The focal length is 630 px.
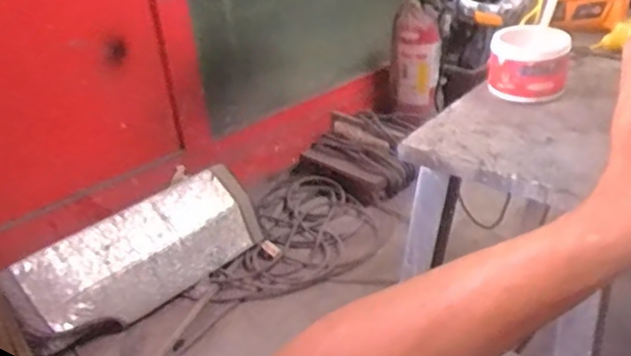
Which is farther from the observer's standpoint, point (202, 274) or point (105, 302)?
point (202, 274)

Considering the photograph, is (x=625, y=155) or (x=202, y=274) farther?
(x=202, y=274)

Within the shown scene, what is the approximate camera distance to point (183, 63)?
1.63 m

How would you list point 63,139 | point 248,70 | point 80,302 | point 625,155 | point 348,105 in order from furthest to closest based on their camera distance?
point 348,105 > point 248,70 > point 63,139 > point 80,302 > point 625,155

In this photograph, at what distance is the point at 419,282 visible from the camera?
385mm

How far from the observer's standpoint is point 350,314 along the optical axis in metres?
0.41

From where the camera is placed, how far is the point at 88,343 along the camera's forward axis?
4.614ft

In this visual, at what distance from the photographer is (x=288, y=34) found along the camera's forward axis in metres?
1.86

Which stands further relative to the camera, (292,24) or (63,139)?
(292,24)

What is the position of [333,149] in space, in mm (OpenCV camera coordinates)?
(52, -84, 1854)

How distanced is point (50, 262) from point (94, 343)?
0.709 feet

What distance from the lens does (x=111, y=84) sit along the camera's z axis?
1541 millimetres

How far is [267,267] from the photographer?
61.09 inches

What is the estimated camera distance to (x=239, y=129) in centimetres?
177.8

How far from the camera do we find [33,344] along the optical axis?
53.42 inches

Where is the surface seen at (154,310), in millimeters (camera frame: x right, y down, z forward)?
(-373, 306, 1448)

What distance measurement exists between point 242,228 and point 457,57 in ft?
3.17

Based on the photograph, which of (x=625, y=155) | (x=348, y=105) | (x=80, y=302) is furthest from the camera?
(x=348, y=105)

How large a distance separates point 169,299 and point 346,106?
0.86 metres

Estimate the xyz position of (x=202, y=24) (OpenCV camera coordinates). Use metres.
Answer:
(-0.293, -0.397, 1.633)

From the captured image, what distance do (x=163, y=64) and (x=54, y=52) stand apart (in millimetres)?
269

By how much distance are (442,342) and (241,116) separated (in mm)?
1477

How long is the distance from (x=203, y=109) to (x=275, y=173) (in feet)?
1.03
